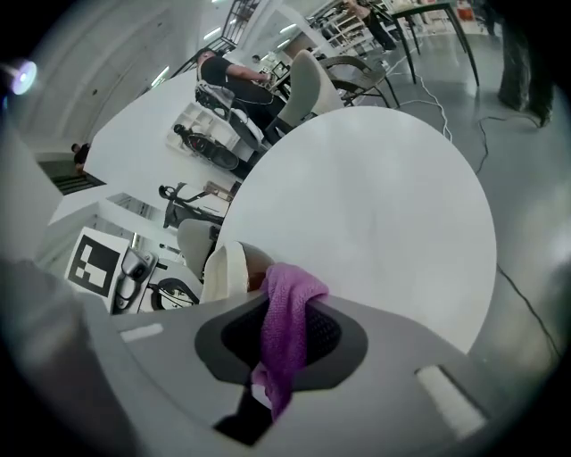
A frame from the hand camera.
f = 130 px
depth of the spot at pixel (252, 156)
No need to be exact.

It's roughly 317 cm from the lens.

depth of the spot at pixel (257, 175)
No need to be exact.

It's roughly 35 cm from the lens.

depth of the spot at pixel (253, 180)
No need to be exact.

It's roughly 35 cm from the lens.

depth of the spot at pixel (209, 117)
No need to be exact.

It's roughly 221 cm from the lens.

